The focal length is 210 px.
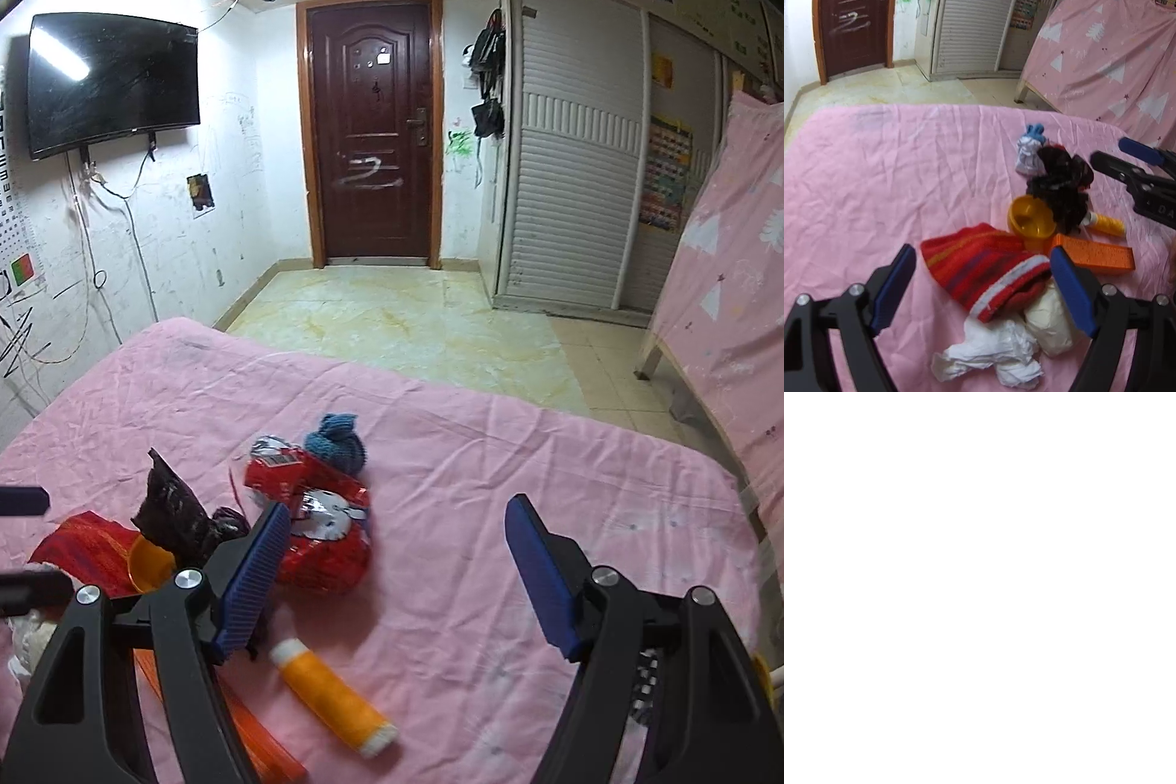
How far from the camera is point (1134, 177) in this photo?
12.4 cm

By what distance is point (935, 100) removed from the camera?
1599 mm

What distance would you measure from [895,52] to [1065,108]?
1.964m

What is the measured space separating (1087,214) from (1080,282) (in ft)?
0.413

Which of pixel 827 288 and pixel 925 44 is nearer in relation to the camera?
pixel 827 288

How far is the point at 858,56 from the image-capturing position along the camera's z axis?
1.607 m

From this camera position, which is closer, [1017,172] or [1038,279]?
[1038,279]

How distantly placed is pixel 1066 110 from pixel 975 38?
45.30 inches

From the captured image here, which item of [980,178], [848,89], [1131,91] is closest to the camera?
[980,178]

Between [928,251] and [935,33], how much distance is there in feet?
6.429

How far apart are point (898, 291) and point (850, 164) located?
0.152m

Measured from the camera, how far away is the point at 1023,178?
212 mm

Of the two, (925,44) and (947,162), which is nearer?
(947,162)

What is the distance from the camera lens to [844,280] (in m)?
0.119

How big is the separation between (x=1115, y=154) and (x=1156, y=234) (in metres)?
0.151

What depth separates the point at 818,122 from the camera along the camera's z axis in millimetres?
205

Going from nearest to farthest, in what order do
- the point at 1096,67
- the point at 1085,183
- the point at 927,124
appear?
the point at 1085,183, the point at 927,124, the point at 1096,67

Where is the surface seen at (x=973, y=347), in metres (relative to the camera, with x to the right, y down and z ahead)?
(-0.004, 0.086, 0.094)

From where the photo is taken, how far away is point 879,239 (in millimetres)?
145

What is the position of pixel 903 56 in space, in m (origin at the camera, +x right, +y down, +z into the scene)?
(-0.912, -1.646, 1.915)

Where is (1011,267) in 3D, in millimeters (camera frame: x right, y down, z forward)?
(18, 40, 111)

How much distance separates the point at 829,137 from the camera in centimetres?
19.4

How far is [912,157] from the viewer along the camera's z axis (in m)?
0.198
